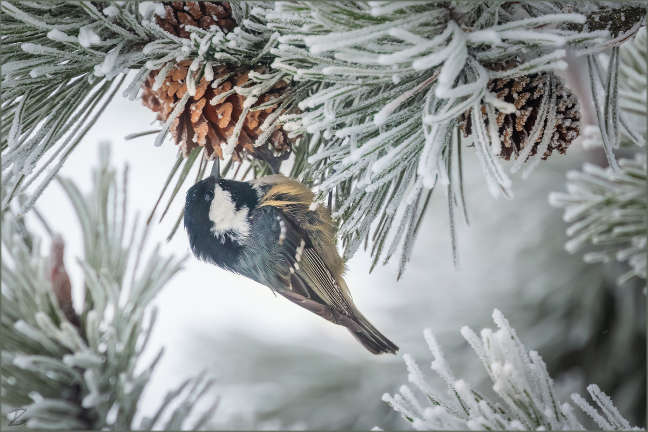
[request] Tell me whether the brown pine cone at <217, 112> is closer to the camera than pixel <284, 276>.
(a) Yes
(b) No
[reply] a
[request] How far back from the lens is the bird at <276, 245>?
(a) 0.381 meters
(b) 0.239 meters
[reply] b
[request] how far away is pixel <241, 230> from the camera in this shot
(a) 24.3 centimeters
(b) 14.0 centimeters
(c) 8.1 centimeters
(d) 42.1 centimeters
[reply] a
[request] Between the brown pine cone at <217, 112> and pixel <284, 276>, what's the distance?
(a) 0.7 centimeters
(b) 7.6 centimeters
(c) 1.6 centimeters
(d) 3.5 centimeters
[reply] b
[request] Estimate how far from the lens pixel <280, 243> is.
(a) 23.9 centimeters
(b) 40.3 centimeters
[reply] a
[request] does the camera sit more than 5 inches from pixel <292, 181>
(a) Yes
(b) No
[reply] a
